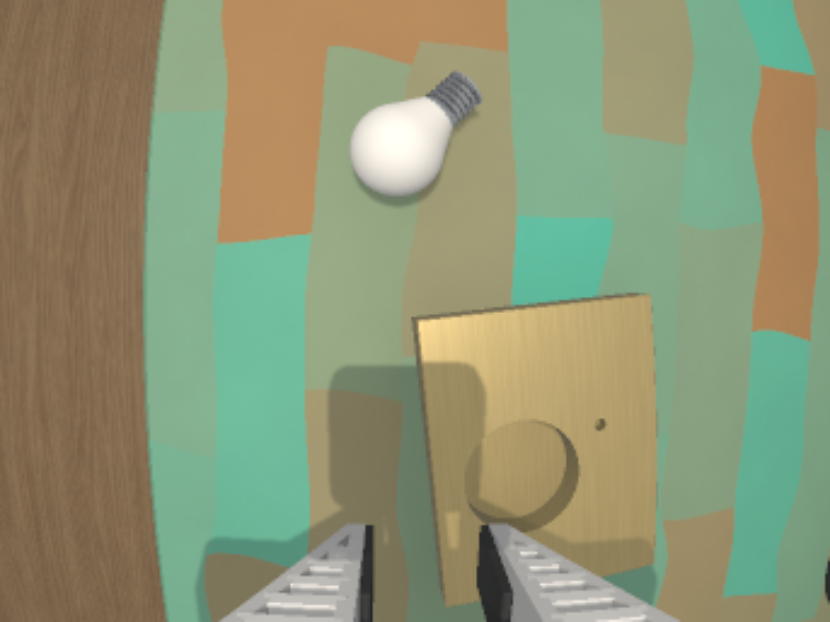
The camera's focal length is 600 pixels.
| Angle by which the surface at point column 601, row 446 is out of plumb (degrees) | 90 |
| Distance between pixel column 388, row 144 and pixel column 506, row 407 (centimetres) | 10.8 |
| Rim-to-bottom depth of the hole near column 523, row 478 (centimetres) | 1.6 |
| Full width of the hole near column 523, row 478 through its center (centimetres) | 4.8 |
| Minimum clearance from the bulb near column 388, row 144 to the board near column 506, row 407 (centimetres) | 4.7 |
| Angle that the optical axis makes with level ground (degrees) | 83 |
